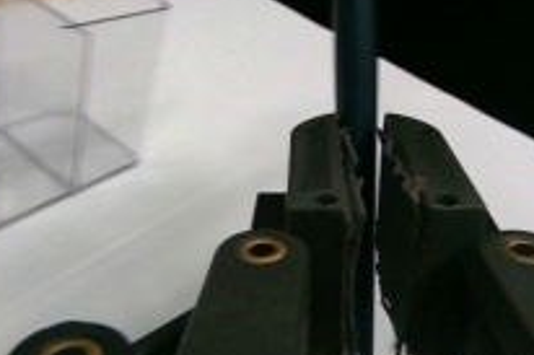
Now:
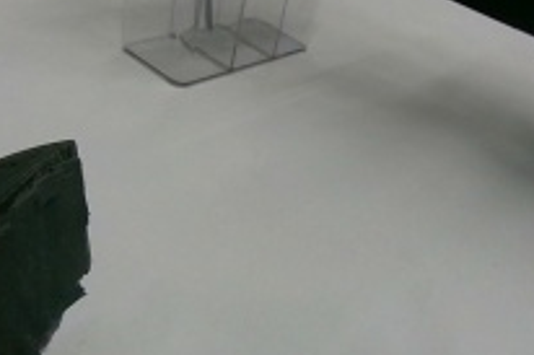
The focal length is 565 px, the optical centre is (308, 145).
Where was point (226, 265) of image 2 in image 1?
out of view
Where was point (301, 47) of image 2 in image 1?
[131, 161]
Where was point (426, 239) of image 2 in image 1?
out of view
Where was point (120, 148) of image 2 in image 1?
out of view
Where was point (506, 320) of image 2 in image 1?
out of view
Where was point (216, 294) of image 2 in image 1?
out of view
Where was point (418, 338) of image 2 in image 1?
out of view
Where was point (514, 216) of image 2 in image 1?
out of view
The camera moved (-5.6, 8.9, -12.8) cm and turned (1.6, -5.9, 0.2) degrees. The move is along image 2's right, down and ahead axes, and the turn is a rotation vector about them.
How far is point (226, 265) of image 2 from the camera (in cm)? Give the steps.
Match in image 1: out of view, so can't triangulate
Depth ≈ 22.8 cm
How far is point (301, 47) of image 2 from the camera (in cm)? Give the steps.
Match in image 1: (131, 161)
Lens distortion: small
Corrected for the turn = (131, 161) rotated by (-1.6, 5.9, -0.2) degrees = (193, 177)
Shift in y = 177 − 47 = 130 px
Pixels from centre = 177 − 145 = 32 px
Depth = (focal length × move down − pixels from centre × move ahead) / shift = (565 × 8.9 − 32 × (-12.8)) / 130 = (5028.5 − (-409.6)) / 130 = 5438.1 / 130 = 41.8 cm
